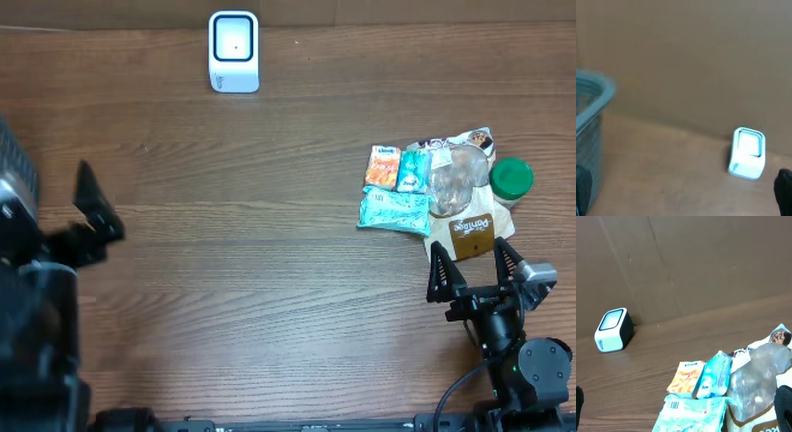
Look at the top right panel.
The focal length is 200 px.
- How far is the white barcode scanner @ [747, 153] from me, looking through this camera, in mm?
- 548 mm
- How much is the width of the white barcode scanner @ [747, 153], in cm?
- 9.8 cm
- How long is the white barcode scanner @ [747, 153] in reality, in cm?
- 14.7 cm
